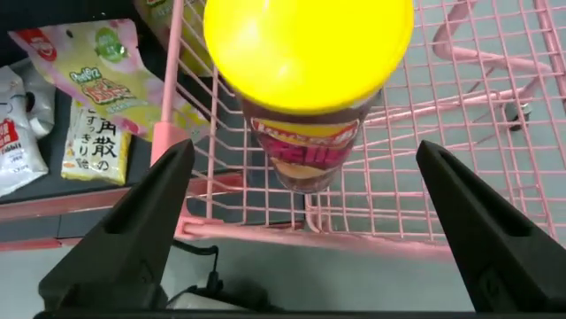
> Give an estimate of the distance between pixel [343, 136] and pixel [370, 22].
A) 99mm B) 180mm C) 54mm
C) 54mm
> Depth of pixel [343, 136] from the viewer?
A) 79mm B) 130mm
B) 130mm
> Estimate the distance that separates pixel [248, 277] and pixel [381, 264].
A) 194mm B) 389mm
B) 389mm
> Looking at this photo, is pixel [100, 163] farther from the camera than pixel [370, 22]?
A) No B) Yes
B) Yes
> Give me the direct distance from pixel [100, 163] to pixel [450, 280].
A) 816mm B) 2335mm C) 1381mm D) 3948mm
A) 816mm
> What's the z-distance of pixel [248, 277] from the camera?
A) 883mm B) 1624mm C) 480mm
A) 883mm
